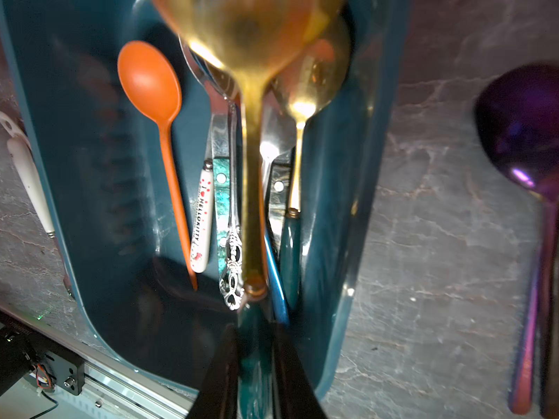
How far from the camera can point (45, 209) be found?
195mm

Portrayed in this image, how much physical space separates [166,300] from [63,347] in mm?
233

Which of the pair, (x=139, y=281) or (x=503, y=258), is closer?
(x=503, y=258)

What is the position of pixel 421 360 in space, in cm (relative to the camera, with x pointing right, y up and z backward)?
(10.6, -10.7, -19.4)

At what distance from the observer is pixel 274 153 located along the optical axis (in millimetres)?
139

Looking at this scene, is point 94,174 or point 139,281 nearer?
point 94,174

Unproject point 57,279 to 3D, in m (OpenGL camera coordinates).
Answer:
(-0.253, -0.075, -0.243)

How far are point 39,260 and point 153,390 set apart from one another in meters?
0.199

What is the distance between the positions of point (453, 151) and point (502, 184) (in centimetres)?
3.1

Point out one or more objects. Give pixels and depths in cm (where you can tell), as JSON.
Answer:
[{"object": "storage box", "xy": [83, 152], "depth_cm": 12.9}, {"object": "gold spoon", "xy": [252, 174]}]

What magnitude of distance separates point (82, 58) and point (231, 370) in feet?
0.545

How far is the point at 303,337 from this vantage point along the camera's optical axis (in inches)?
6.50

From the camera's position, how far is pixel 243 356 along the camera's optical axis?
79mm

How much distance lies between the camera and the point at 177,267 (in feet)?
0.652

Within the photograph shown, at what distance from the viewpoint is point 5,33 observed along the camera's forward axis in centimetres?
9.0

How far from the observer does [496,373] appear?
0.186 m

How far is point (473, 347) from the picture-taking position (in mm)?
182
